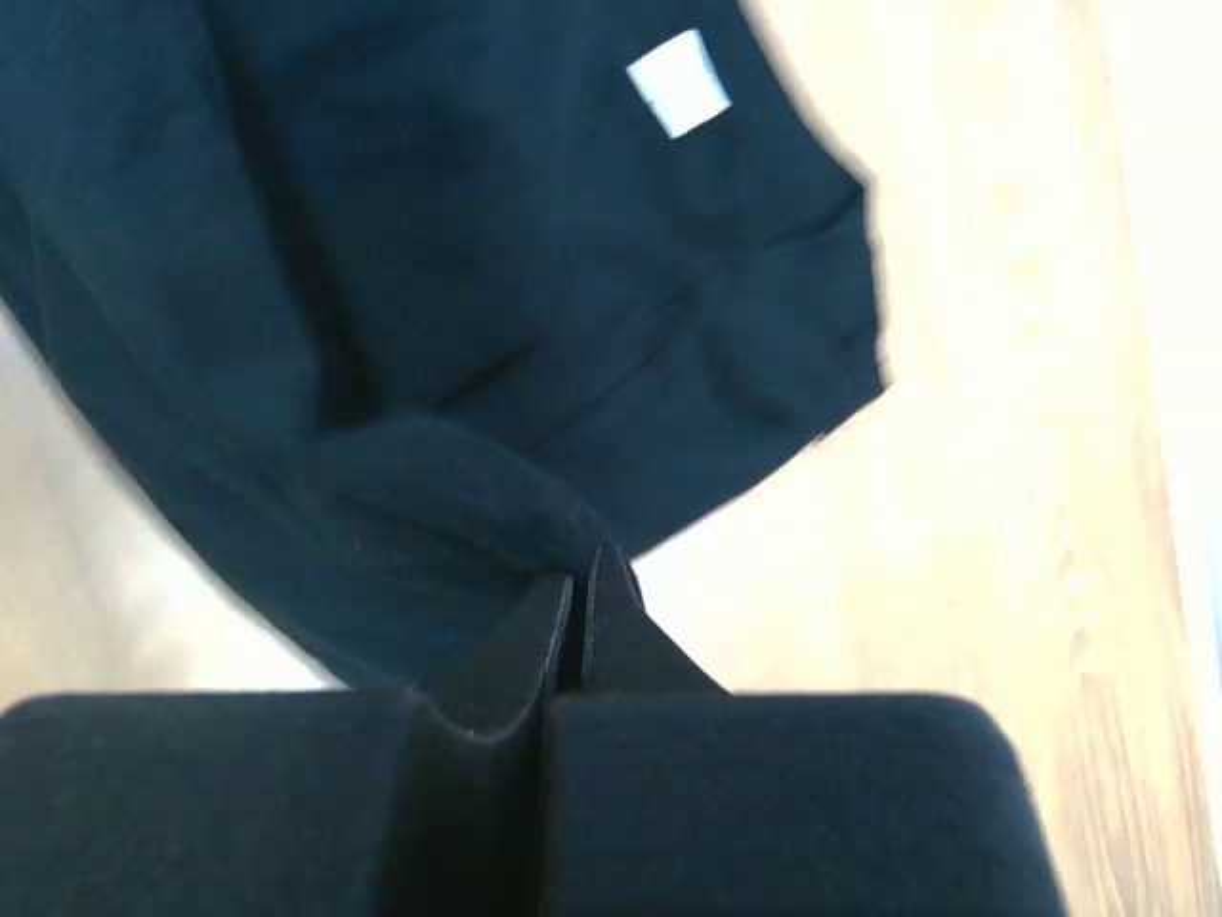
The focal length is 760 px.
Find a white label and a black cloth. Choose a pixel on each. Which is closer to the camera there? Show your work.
White label: at (676, 81), depth ≈ 29.0 cm
Black cloth: at (379, 277), depth ≈ 26.3 cm
Compare the depths: 26.3 < 29.0
Answer: black cloth
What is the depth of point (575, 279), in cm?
28.2
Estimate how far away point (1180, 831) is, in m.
0.41
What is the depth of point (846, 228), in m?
0.31
